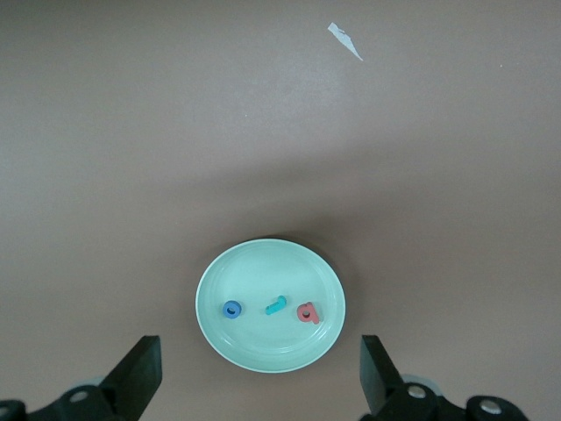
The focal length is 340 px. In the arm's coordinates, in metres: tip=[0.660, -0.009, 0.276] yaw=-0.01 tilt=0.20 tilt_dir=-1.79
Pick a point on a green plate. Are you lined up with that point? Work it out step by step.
Green plate: pixel (263, 346)
Going straight down, the gripper lands at: (284, 201)
Offset right in the image ≈ -0.033 m
Offset up in the image ≈ -0.208 m
Image right, in the arm's axes = (cos(yaw), sin(yaw)) = (cos(-0.01), sin(-0.01)) = (1.000, -0.010)
Image up, in the arm's axes = (-sin(yaw), cos(yaw)) = (0.010, 1.000)
Move = offset right · image right + offset up · image up = -0.033 · (1.000, -0.010) + (-0.208) · (0.010, 1.000) = (-0.035, -0.208) m
Goal = tip + move = (0.660, -0.009) + (-0.035, -0.208) = (0.625, -0.217) m
Distance to move = √((-0.035)² + (-0.208)²) = 0.211 m
Lined up (within 0.02 m)? 0.211 ≥ 0.02, so no
